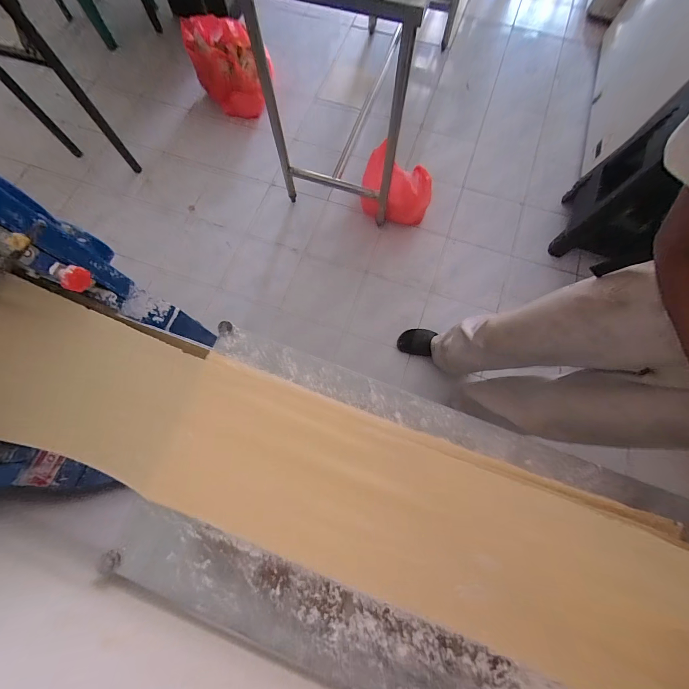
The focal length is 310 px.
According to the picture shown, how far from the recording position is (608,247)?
1.336m

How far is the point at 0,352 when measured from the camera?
434mm

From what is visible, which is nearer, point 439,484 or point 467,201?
point 439,484

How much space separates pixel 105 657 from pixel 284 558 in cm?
21.1

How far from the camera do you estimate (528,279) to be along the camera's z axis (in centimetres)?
135.5

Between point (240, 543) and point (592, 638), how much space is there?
0.450 meters

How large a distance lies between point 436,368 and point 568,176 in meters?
1.265

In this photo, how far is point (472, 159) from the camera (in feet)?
5.337

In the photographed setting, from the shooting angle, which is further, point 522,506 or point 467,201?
point 467,201

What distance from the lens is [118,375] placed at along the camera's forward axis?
52.2 cm

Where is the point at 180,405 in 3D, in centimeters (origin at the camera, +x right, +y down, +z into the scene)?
(-25.9, 9.6, 49.0)

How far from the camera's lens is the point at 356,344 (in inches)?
51.62

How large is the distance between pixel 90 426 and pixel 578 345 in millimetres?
868

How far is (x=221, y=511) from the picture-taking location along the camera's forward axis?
456 millimetres

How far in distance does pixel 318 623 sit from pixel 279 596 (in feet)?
0.199

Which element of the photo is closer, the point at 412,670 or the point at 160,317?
the point at 412,670

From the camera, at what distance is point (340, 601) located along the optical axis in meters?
0.418

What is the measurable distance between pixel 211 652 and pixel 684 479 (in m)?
0.747

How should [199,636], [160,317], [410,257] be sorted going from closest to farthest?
[199,636] → [160,317] → [410,257]

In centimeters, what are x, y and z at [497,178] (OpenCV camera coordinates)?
(79.5, -86.3, 161.0)

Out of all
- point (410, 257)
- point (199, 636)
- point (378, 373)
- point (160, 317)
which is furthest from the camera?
point (410, 257)

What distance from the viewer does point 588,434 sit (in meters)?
0.672

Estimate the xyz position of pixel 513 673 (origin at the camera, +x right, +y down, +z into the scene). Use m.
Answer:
(0.214, 0.416, 0.392)
